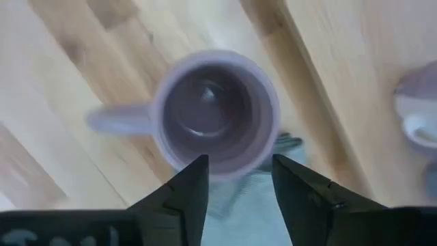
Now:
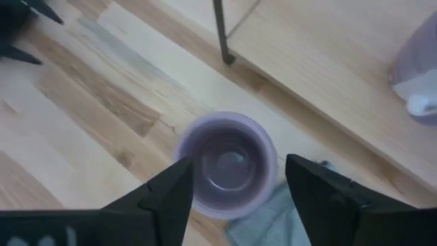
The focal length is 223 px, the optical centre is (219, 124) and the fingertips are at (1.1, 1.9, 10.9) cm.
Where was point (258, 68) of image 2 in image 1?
[285, 6]
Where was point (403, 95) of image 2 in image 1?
[401, 110]
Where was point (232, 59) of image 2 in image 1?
out of view
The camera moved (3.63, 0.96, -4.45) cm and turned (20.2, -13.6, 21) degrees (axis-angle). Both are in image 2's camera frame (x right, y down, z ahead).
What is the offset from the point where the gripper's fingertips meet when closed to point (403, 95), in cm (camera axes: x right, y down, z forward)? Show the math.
In image 1: (401, 110)
Lens distortion: small
With the camera's turn undone = (401, 110) rotated by (-20.2, 13.6, -21) degrees = (499, 102)
Shift in x = 499 - 403 = 96 px
Pixels from centre = 499 - 219 = 280 px
Depth = (focal length × move right - pixels from centre × move ahead) / shift = (223 × 3.63 - 280 × (-4.45)) / 96 = (809.49 - (-1246)) / 96 = 2055.49 / 96 = 21.4 cm
Right of the camera ≈ 17.9 cm
Down from the camera ≈ -2.9 cm
Offset = (right, down, depth) - fingertips = (17.9, -2.9, 21.4) - (1.1, 1.9, 10.9) = (16.8, -4.8, 10.5) cm
Between the fingers? no
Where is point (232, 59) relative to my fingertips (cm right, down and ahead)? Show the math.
In image 1: out of view, so can't triangulate
Estimated depth ≈ 29.7 cm
Right of the camera = (x - centre x) × depth / focal length = (232 - 219) × 29.7 / 223 = 1.7 cm
Down from the camera = (y - centre y) × depth / focal length = (59 - 124) × 29.7 / 223 = -8.7 cm
Offset = (right, down, depth) - fingertips = (1.7, -8.7, 29.7) - (1.1, 1.9, 10.9) = (0.6, -10.6, 18.8) cm
Between the fingers? no
